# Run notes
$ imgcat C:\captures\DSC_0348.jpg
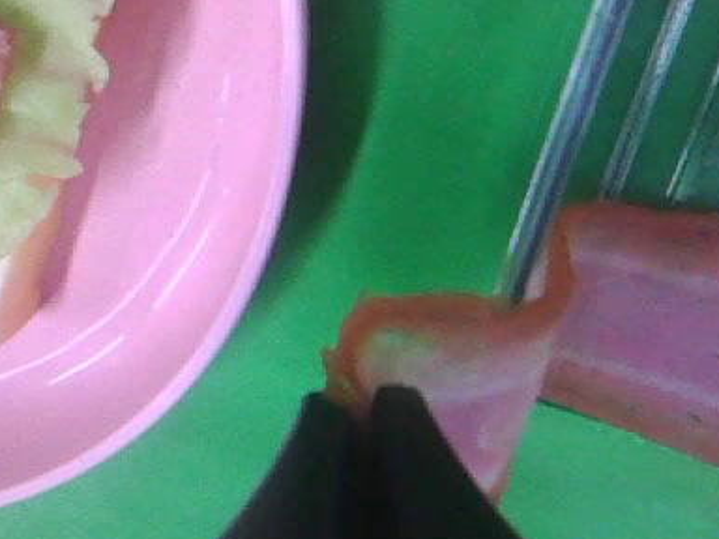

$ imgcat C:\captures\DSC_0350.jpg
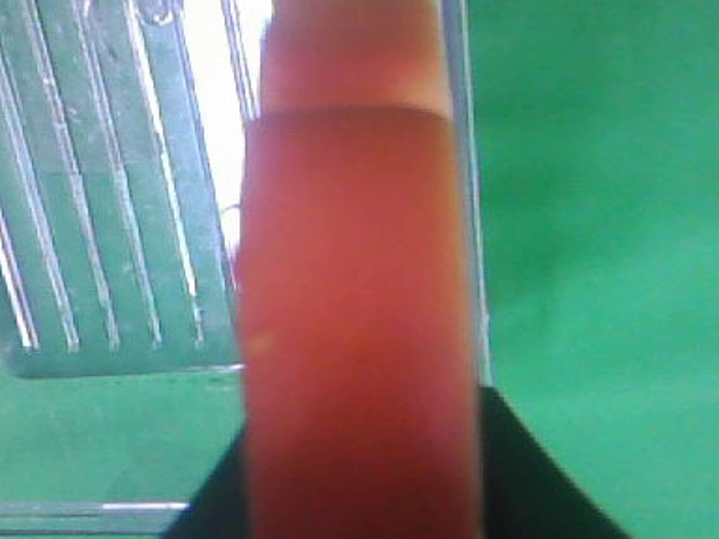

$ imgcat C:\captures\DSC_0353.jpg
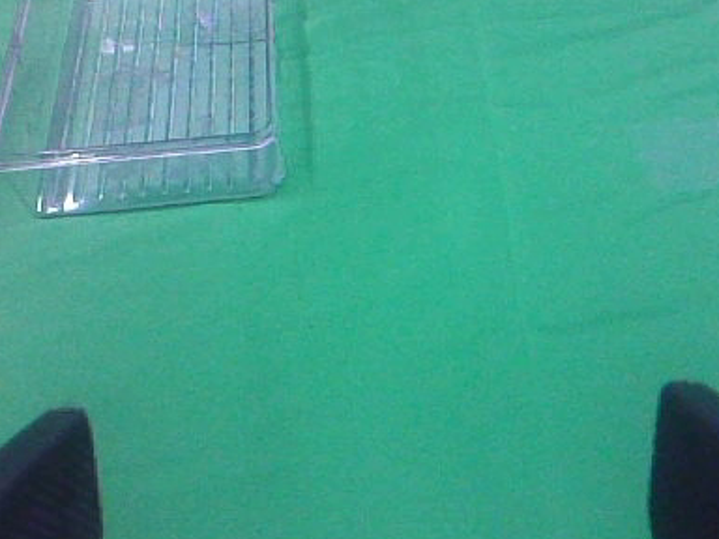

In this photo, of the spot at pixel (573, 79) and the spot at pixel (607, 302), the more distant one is the spot at pixel (573, 79).
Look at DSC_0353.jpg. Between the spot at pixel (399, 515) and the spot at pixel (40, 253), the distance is 8.1 in.
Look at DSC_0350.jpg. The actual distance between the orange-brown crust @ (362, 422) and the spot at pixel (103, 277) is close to 6.4 in.
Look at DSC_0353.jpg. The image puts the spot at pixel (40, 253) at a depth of 17.2 in.
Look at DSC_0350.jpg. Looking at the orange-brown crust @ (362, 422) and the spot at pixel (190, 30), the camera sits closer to the orange-brown crust @ (362, 422).
